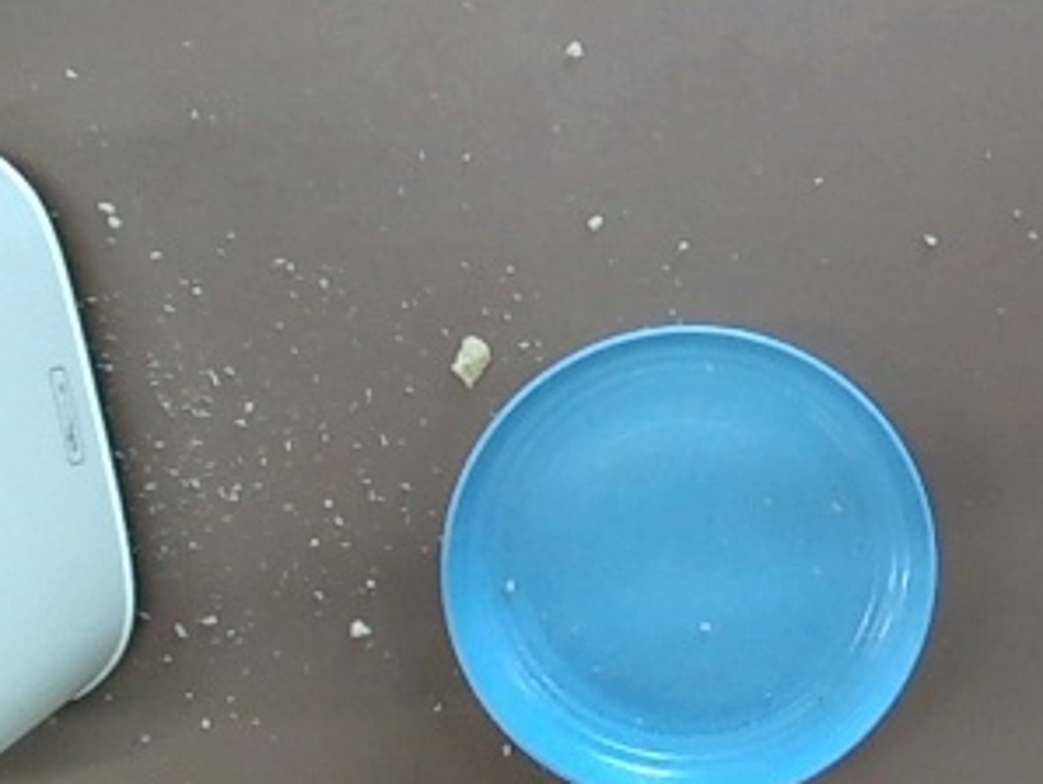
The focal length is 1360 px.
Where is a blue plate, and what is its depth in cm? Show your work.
Position in the image: (687, 551)
Endpoints: (442, 567), (932, 567)
Size in pixels = 932 − 442 = 490 px
Real size ≈ 19.6 cm
Depth = focal length × real size / size in pixels = 1360 × 19.6 / 490 = 54.4 cm
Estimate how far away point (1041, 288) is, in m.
0.560
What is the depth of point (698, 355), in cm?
54.4
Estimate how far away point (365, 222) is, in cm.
54.7
